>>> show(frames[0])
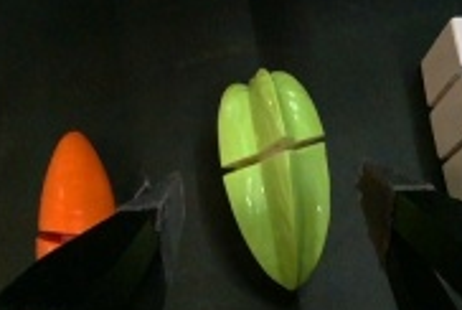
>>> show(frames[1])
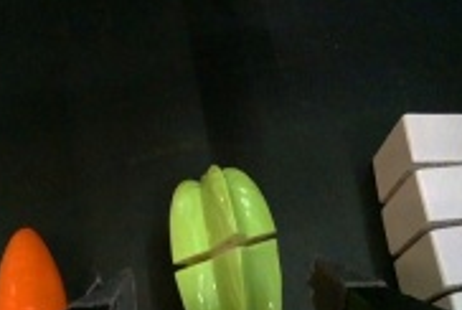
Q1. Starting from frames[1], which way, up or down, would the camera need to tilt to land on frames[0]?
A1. Down

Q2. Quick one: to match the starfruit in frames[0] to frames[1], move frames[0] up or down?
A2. Down

